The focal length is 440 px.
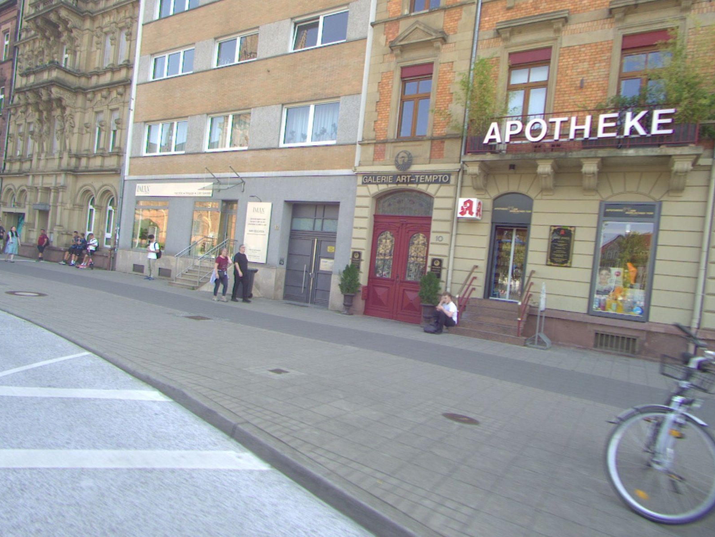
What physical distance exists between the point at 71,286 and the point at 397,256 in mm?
9933

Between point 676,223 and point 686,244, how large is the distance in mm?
504

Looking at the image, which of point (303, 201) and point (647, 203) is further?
point (303, 201)

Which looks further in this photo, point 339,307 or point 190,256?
point 190,256

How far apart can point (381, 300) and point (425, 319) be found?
200cm

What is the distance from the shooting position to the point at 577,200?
11174mm

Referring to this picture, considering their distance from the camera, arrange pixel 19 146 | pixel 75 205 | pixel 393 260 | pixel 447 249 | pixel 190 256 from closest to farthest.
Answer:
1. pixel 447 249
2. pixel 393 260
3. pixel 190 256
4. pixel 75 205
5. pixel 19 146

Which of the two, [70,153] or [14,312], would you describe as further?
[70,153]

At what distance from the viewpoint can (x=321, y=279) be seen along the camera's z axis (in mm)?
15991

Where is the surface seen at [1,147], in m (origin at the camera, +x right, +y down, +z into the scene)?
(-23.27, -7.57, 29.42)

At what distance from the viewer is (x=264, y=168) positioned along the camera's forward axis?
17.0m

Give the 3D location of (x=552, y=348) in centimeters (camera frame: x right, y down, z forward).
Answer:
(486, 191, 1085)

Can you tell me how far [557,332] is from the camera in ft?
36.8

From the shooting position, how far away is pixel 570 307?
11088 millimetres

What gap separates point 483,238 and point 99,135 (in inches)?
866

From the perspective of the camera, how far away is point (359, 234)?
14345mm

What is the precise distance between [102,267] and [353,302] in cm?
1501

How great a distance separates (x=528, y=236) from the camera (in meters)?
11.9

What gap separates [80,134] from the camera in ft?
79.6

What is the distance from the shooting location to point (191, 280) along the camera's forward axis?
54.0 ft

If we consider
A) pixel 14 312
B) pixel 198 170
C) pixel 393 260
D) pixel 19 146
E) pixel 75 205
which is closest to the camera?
pixel 14 312

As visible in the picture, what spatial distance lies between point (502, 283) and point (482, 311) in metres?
3.61

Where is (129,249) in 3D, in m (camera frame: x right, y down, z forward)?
(-10.94, -0.86, 21.38)
